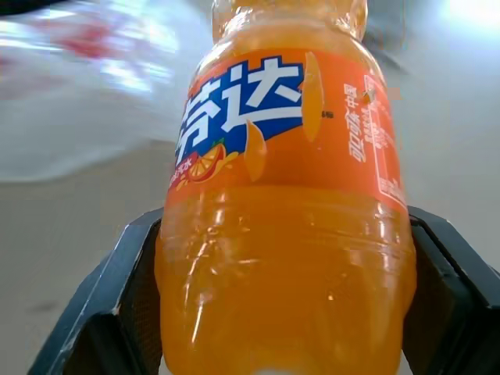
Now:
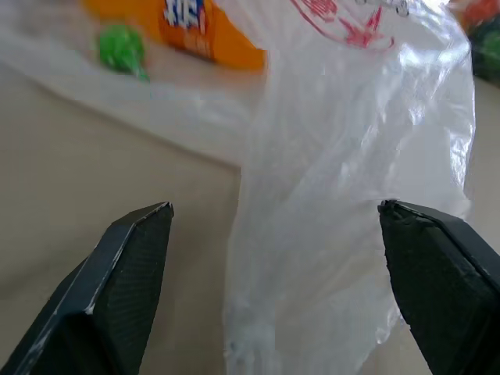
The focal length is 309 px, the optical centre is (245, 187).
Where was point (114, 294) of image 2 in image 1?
on the gripper
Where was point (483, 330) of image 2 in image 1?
on the gripper
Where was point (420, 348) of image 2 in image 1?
on the gripper
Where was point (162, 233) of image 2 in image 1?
on the gripper
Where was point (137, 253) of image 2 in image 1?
on the gripper
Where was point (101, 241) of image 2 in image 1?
on the gripper
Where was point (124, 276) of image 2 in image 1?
on the gripper
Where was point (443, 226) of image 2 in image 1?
on the gripper
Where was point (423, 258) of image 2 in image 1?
on the gripper
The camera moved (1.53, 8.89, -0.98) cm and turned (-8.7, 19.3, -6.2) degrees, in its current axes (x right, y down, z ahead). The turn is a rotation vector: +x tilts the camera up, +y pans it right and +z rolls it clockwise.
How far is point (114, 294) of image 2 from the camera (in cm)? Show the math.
Same point in image 1: it moves with the camera, so can't triangulate
Depth ~ 6.1 cm
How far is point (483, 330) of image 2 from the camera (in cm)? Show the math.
Same point in image 1: it moves with the camera, so can't triangulate
Depth ~ 5.8 cm
